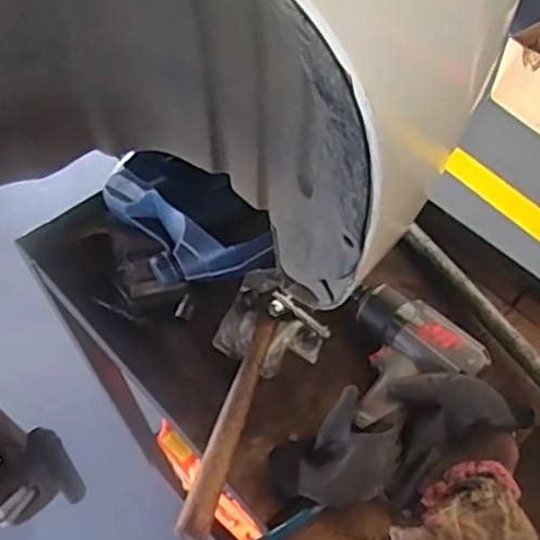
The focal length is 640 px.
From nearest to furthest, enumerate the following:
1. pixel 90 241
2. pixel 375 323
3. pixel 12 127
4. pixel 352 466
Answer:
1. pixel 12 127
2. pixel 352 466
3. pixel 375 323
4. pixel 90 241

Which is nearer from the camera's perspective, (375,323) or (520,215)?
(375,323)

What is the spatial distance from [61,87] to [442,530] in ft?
1.739

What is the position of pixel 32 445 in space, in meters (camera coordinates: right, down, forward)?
(-0.168, 0.124, 0.442)

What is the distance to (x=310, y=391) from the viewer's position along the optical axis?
741 millimetres

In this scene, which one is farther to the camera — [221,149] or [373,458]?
[373,458]

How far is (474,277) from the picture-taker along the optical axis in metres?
0.824

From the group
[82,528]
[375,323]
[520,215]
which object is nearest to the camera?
[375,323]

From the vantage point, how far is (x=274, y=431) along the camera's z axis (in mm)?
718

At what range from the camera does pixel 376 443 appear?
641 millimetres

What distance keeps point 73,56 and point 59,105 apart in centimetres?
4.6

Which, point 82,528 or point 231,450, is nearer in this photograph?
point 231,450

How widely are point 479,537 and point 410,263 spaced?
1.169 feet

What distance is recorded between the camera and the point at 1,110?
521 mm

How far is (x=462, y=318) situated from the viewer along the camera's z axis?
0.789m

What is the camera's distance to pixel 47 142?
562 millimetres

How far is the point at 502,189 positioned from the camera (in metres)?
1.854

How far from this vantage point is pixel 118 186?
2.681 ft

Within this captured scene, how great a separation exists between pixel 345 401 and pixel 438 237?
0.292 metres

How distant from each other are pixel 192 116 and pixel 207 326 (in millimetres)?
319

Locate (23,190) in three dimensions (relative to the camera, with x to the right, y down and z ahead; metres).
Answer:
(-0.731, -0.232, 1.919)

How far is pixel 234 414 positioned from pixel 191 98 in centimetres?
32.7

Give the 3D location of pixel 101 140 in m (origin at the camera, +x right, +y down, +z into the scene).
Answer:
(-0.152, -0.115, 0.586)
